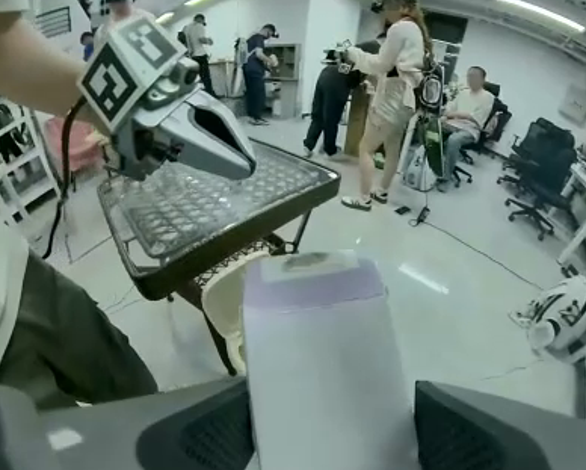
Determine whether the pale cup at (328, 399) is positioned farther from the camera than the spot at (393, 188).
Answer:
no
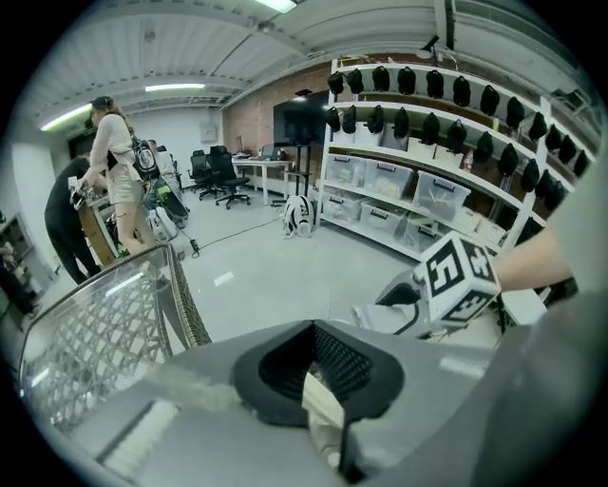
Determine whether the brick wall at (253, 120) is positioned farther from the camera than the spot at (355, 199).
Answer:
yes
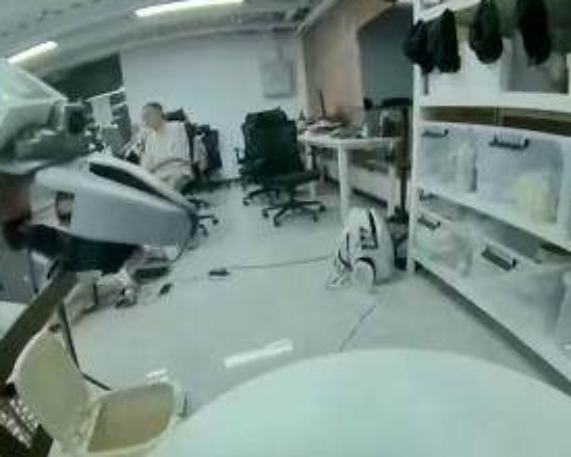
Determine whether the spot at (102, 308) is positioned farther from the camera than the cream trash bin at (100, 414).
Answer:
yes
